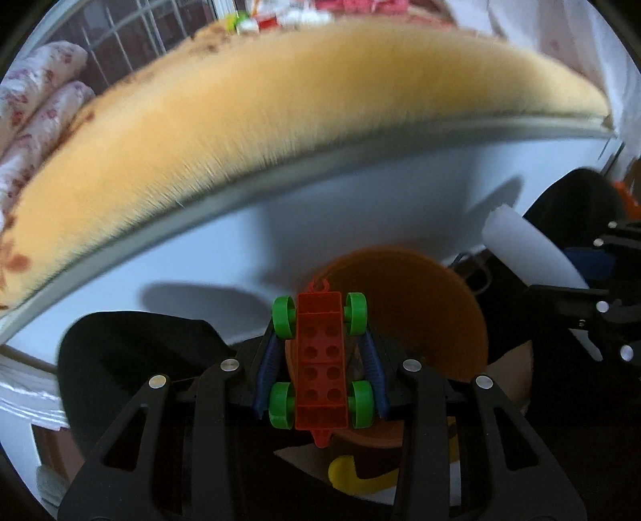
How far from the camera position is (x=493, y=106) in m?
0.122

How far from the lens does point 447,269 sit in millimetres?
281

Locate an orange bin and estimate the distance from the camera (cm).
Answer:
[433, 304], 33.0 cm

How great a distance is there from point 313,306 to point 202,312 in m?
0.271

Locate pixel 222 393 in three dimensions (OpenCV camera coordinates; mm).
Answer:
(-30, 41, 63)

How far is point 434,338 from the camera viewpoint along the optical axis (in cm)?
35.7

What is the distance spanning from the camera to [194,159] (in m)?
0.099

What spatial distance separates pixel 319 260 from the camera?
30.4 centimetres

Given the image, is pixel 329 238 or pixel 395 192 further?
pixel 329 238

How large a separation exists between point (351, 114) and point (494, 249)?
9.9 cm

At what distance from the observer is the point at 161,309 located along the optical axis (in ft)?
0.904

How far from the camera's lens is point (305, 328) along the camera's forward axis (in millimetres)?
104

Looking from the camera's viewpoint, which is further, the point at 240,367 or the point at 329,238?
the point at 329,238

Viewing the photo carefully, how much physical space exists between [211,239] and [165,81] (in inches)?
5.60

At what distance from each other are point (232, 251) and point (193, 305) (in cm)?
12.5

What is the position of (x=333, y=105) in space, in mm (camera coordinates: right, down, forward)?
(6, -76, 104)

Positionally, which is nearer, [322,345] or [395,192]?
[322,345]

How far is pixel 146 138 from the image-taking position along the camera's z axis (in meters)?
0.089
